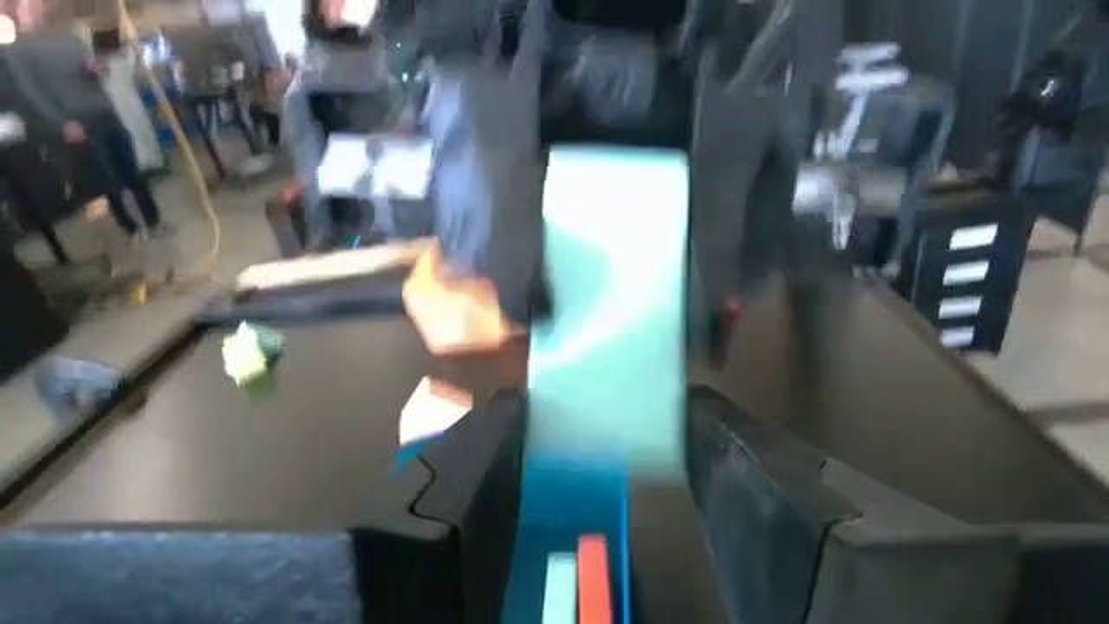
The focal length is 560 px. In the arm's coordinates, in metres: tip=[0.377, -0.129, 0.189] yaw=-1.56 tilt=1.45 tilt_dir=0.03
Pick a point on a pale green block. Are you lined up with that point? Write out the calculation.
Pale green block: at (610, 312)
Spot straight below the gripper: (610, 414)
Offset right in the picture ≈ 0.003 m
Offset up in the picture ≈ 0.007 m
Picture right, in the arm's axes = (cos(yaw), sin(yaw)) = (cos(-1.56), sin(-1.56)) = (0.011, -1.000)
Picture up, in the arm's axes = (-sin(yaw), cos(yaw)) = (1.000, 0.011)
Move = offset right × picture right + offset up × picture up = 0.003 × (0.011, -1.000) + 0.007 × (1.000, 0.011) = (0.007, -0.003) m
Target = tip + move = (0.377, -0.129) + (0.007, -0.003) = (0.384, -0.132) m
Length of the move = √(0.007² + (-0.003)²) = 0.008 m
Lined up (within 0.02 m)? 0.008 < 0.02, so yes
